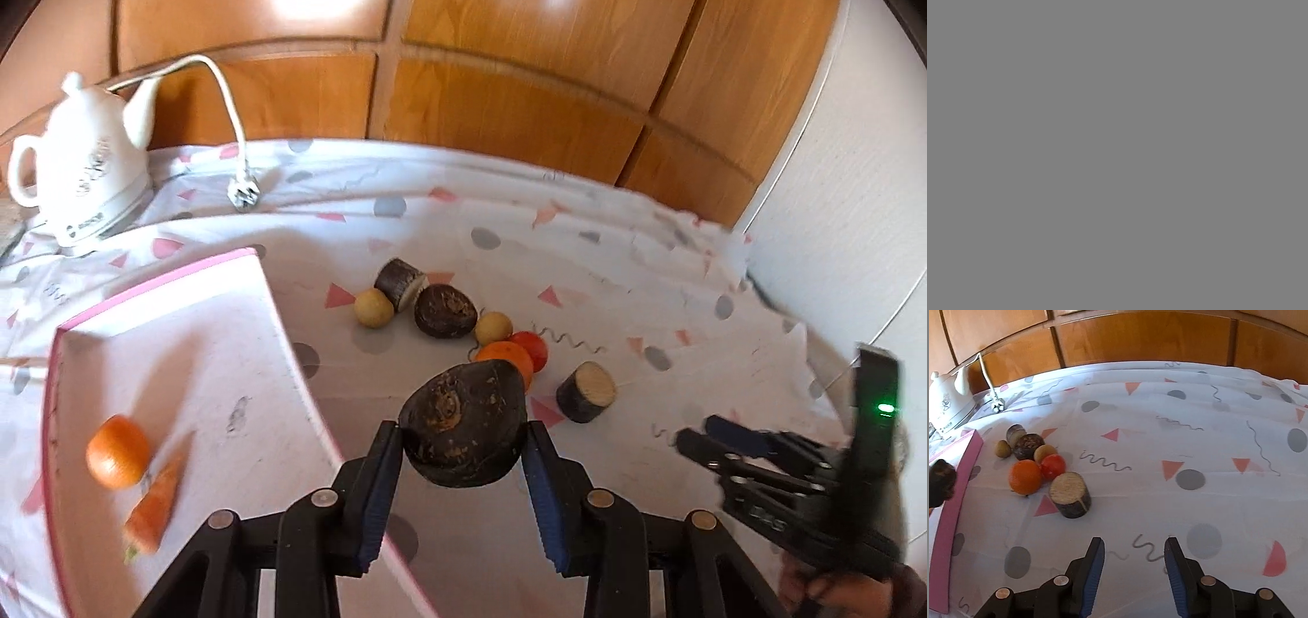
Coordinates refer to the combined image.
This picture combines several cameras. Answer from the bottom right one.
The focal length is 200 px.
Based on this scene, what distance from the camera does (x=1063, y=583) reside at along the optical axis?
2.75 inches

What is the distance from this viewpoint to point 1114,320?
34.6 centimetres

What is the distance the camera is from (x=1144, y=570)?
135mm

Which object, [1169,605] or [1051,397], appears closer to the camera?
[1169,605]

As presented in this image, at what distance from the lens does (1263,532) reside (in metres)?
0.136

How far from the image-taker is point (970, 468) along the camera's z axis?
254 millimetres

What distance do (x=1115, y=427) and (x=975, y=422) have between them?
1.088 feet

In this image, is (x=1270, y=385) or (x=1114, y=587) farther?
(x=1270, y=385)

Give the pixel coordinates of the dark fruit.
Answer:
(943, 474)

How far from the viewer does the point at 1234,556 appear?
12.8 centimetres

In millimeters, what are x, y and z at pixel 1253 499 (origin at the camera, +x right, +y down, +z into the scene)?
(133, 31, 162)

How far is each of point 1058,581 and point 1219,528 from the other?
0.450ft

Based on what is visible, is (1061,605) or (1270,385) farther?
(1270,385)

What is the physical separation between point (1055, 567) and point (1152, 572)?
0.081 meters

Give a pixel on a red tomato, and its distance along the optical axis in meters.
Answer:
(1053, 467), 0.208 meters

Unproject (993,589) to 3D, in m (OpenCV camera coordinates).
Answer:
(-0.118, 0.108, 0.130)

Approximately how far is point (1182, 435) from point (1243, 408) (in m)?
0.125

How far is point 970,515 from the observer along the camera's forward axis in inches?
7.67

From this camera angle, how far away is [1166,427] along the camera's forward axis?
26.0 cm

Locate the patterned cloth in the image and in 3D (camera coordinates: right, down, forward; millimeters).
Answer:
(1203, 474), at (88, 9, 195)
